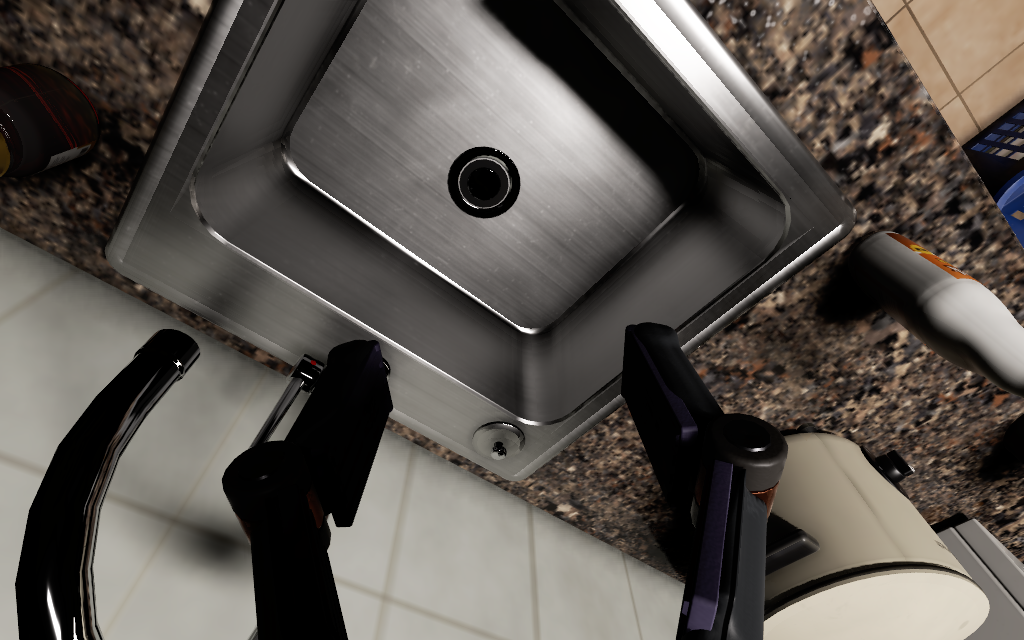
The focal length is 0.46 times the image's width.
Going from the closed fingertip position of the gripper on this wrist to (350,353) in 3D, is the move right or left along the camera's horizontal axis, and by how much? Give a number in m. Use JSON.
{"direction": "left", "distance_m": 0.041}

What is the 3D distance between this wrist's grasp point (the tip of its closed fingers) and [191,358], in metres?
0.223

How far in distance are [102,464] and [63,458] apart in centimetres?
1.4

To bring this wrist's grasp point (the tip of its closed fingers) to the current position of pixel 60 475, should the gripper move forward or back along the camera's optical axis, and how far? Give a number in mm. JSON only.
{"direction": "forward", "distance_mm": 66}

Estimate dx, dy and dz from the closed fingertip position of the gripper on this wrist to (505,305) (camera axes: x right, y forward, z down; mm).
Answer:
(-8, 576, -40)

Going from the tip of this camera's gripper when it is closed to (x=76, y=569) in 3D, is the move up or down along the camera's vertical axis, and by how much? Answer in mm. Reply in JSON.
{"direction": "down", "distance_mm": 82}

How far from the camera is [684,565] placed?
803 millimetres

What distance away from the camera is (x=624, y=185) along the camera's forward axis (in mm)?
614

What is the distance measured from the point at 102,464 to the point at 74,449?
1.2 cm

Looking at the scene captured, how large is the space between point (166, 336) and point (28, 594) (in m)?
0.125

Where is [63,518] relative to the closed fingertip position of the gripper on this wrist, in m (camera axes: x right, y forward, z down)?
(-0.178, 0.060, 0.062)

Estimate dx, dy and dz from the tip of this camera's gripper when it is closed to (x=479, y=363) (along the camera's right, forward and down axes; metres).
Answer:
(-0.040, 0.483, 0.037)

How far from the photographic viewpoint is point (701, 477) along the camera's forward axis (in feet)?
0.329

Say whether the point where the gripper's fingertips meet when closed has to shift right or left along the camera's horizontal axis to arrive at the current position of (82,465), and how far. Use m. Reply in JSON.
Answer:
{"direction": "left", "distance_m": 0.180}

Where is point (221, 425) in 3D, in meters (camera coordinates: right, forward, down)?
(-0.284, 0.475, 0.103)

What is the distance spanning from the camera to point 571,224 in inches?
25.30

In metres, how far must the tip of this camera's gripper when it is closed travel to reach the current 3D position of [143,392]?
0.207

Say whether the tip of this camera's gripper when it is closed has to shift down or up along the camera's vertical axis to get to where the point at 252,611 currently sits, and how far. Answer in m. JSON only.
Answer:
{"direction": "down", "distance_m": 0.217}

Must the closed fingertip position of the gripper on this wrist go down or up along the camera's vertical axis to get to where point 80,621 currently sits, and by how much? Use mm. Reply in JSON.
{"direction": "down", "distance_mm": 102}

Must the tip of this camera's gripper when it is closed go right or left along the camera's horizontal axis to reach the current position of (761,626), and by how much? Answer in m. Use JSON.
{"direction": "right", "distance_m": 0.040}
